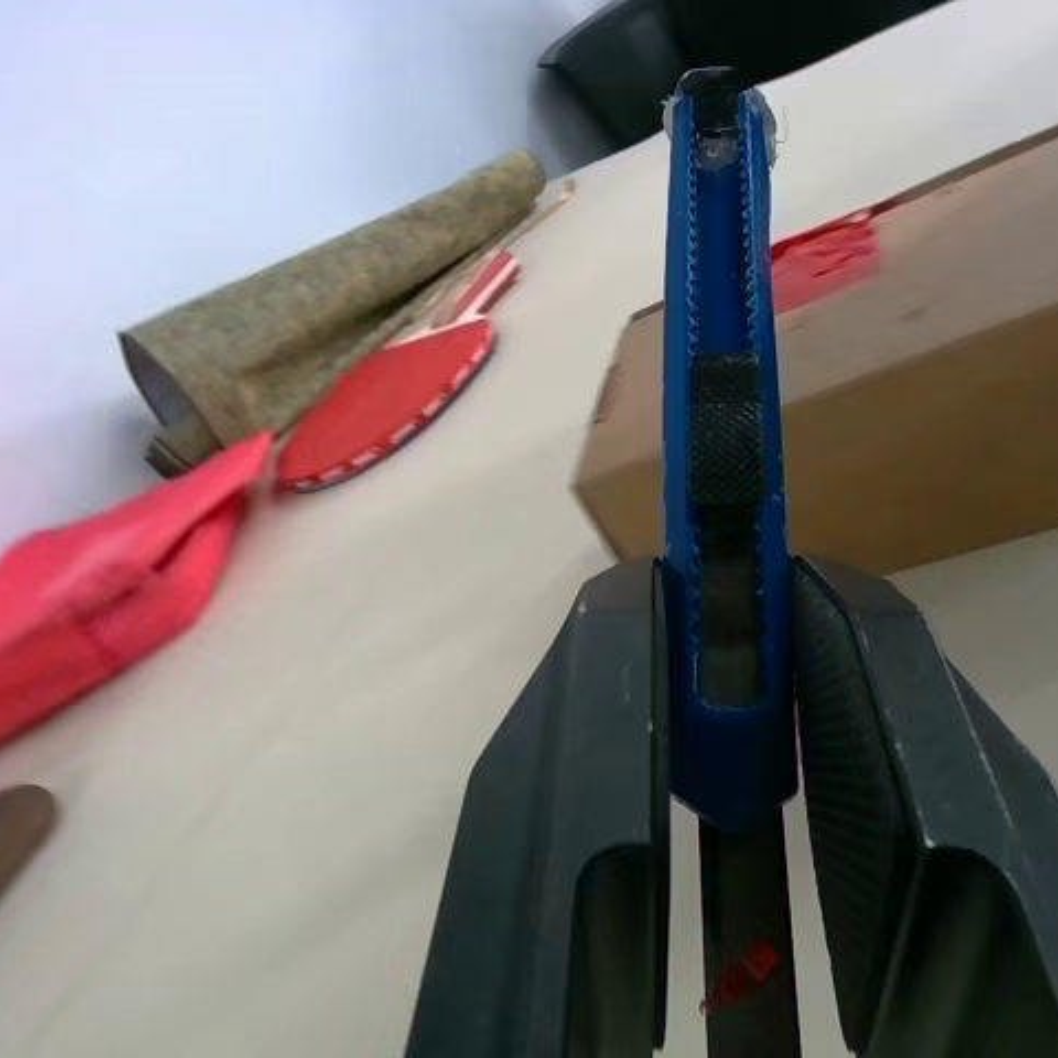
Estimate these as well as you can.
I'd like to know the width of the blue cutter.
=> 1.4 centimetres
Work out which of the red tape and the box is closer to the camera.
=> the box
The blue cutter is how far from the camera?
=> 10.0 centimetres
